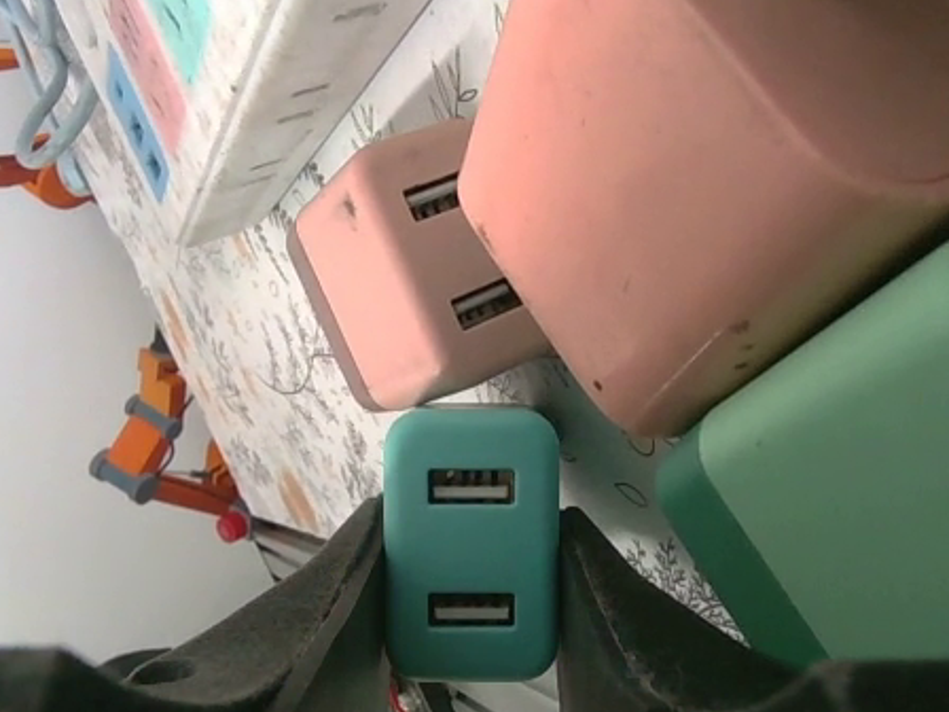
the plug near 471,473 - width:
0.025m.
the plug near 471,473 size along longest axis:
0.039m.
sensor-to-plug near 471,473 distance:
0.121m.
